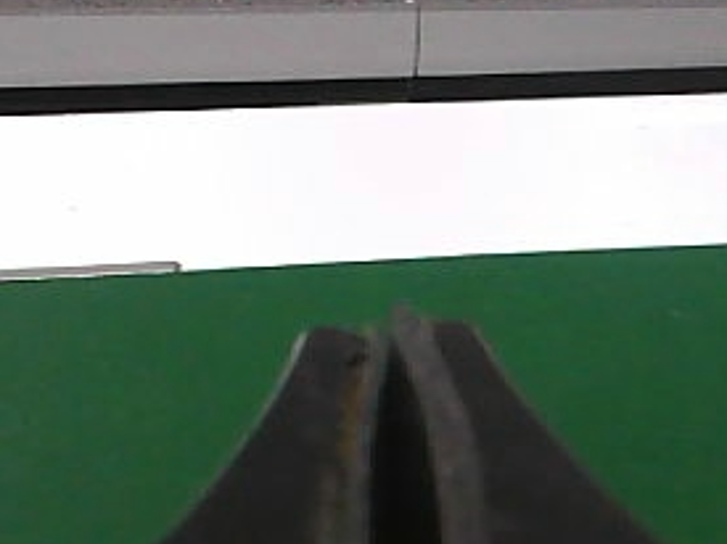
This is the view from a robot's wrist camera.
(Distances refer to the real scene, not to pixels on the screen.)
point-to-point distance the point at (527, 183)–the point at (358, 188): 7.4 centimetres.
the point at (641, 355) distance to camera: 40.1 centimetres.
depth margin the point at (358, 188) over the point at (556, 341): 15.6 centimetres.
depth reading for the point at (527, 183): 56.5 centimetres.
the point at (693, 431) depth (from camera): 38.1 centimetres.
